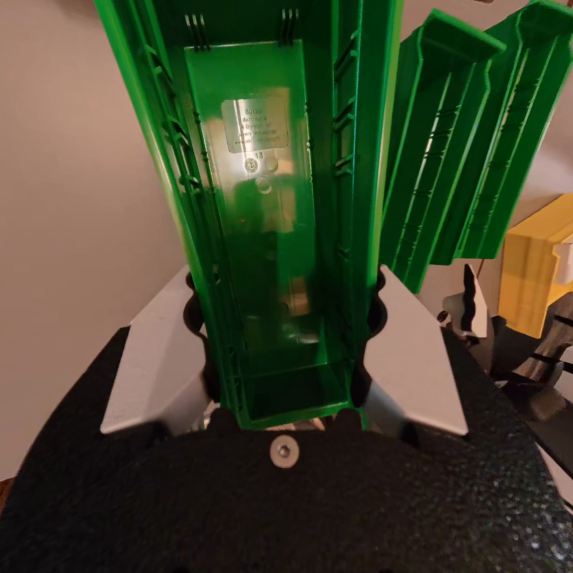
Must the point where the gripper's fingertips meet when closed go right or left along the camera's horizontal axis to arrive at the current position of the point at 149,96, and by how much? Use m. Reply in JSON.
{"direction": "left", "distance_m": 0.050}

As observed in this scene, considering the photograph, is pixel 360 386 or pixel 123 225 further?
pixel 123 225

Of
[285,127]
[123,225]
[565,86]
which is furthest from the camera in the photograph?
[565,86]

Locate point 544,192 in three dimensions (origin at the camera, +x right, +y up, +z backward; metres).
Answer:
(0.570, 0.207, -0.531)

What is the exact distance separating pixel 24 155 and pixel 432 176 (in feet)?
1.476

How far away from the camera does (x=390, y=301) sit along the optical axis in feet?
0.325

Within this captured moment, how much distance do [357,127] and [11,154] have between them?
0.315 meters

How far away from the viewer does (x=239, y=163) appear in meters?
0.168

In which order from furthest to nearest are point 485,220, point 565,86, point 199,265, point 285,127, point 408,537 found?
point 565,86 > point 485,220 > point 285,127 > point 199,265 > point 408,537

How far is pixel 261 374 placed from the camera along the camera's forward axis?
0.709 feet

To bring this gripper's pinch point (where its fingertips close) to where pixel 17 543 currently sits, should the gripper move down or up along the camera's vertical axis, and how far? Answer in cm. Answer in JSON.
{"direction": "down", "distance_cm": 5.9}

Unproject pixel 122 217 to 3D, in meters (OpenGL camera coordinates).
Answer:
(-0.187, 0.079, -0.274)

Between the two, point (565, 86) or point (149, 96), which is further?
point (565, 86)

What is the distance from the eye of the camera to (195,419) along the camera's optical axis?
6.9 centimetres

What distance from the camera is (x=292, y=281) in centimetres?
19.9

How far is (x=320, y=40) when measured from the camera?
0.132m

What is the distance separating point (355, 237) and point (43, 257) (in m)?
0.332

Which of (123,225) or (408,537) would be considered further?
(123,225)

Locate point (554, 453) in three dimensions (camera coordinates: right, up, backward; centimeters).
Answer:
(106.5, -66.4, -95.7)

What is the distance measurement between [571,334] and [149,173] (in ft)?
14.227

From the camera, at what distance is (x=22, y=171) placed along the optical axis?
0.761 ft

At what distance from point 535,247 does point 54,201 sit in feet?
2.591

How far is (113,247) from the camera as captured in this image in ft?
0.927

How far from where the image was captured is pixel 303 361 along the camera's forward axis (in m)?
0.219

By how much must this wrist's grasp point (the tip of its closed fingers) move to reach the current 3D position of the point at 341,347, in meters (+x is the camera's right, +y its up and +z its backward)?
(0.041, -0.060, -0.025)

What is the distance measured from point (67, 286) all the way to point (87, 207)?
97mm

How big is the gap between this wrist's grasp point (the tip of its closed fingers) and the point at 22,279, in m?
0.311
